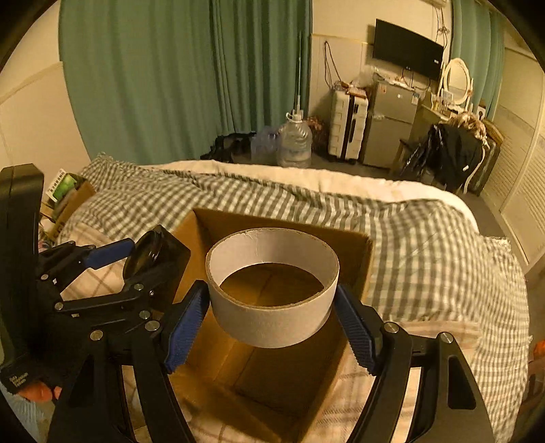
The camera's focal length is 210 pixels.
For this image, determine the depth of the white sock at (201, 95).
I can't answer that: there isn't a white sock in the photo.
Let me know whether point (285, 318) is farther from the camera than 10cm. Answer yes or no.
No
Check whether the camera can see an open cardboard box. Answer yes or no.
Yes
